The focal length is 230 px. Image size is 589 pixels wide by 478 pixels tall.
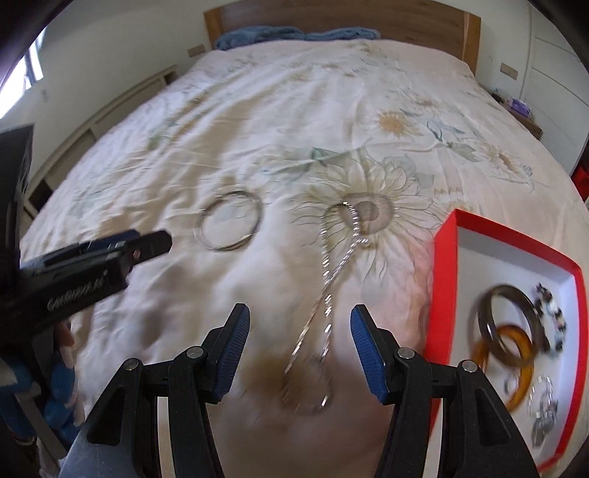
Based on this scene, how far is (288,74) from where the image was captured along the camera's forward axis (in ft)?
1.600

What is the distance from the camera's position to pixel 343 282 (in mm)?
163

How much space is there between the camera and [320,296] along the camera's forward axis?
0.521 ft

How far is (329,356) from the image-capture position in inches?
5.41

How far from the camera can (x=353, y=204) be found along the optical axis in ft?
0.650

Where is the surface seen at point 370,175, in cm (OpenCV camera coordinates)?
(7.2, -7.8, 21.7)

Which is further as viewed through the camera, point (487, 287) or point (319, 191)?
point (319, 191)

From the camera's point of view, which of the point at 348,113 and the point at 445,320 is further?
the point at 348,113

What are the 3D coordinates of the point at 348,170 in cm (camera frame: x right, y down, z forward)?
(5.0, -8.3, 22.3)

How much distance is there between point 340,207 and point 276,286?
92mm

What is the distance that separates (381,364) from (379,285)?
0.301 ft

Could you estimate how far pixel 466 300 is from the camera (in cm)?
13.6

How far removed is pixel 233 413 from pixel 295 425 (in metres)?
0.042

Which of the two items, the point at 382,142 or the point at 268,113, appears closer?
the point at 382,142

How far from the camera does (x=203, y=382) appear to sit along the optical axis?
0.194 feet

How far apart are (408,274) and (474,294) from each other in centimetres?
6.1

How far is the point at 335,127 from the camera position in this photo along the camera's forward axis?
0.285 m

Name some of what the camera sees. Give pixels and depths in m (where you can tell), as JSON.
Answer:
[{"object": "beaded bracelet", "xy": [552, 320]}, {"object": "dark bangle", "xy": [509, 316]}, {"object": "red tray", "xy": [441, 287], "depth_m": 0.125}, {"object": "silver chain necklace", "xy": [331, 279]}, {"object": "wooden headboard", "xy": [331, 14]}, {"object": "amber bangle", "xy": [515, 367]}]
